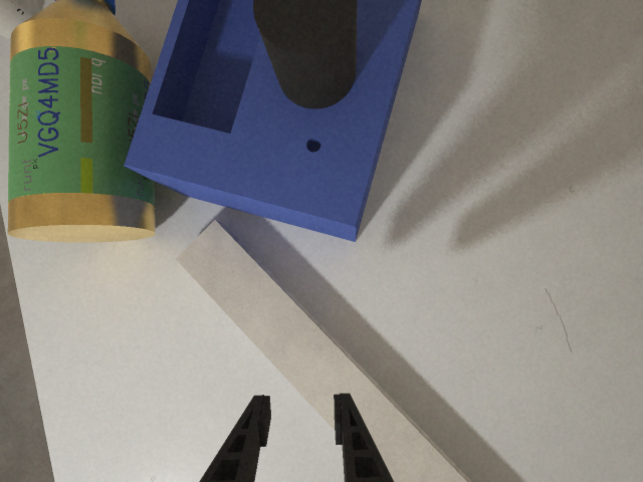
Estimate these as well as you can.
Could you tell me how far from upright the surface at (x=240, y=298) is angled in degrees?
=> 90
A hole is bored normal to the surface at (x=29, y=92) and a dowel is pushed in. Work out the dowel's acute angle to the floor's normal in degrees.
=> 9
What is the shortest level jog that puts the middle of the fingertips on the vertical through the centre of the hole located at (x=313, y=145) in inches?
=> 4
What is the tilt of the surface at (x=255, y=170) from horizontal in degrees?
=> 0
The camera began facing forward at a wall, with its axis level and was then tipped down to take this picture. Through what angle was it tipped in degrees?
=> 83
